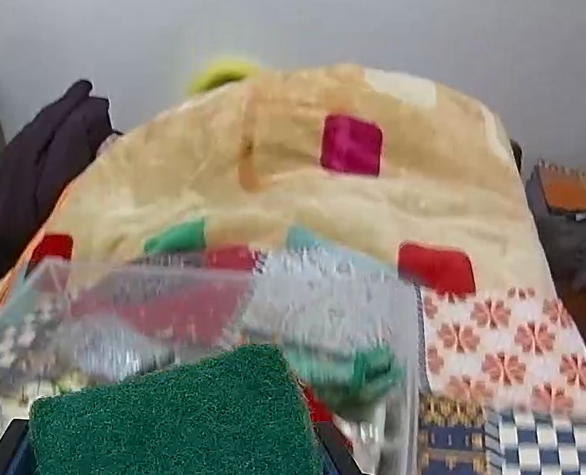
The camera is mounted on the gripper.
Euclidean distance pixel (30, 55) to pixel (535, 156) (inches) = 69.3
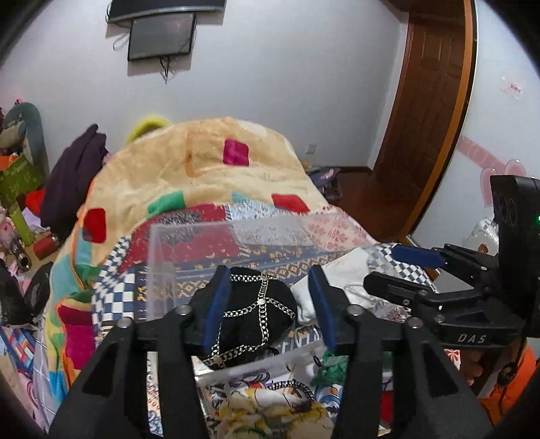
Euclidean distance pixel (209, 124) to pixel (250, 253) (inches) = 19.8
